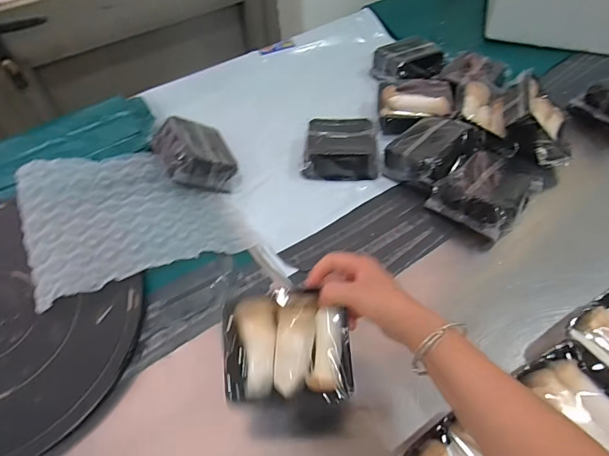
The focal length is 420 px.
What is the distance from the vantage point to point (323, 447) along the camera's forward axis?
504 mm

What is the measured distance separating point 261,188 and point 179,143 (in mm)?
158

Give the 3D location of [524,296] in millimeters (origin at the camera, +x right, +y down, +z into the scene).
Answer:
(318, 100, 601)

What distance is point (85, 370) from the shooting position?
522 mm

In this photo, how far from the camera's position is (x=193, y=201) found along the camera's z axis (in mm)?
689

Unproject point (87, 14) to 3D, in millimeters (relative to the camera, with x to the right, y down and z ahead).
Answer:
(-465, -458, 889)

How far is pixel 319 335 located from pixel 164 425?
239mm

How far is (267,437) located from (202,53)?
1042 mm

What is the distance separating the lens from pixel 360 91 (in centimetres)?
92.1

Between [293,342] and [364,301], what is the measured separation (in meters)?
0.102

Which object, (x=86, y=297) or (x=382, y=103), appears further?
(x=382, y=103)

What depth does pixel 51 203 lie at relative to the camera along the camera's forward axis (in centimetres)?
62.7

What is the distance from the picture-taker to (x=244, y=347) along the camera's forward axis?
46.8cm

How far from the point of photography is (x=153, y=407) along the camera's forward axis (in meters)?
0.529

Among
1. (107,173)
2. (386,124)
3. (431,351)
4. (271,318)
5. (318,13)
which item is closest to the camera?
(431,351)

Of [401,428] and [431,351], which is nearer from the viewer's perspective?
[431,351]

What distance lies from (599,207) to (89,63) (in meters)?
1.279

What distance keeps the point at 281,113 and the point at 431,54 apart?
0.353m

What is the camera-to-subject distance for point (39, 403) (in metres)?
0.500

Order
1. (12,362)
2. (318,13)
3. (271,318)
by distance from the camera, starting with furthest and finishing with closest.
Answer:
(318,13)
(12,362)
(271,318)

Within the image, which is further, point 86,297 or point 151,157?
point 151,157

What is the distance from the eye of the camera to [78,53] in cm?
95.8

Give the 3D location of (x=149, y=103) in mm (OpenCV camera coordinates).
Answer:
(-312, -252, 838)
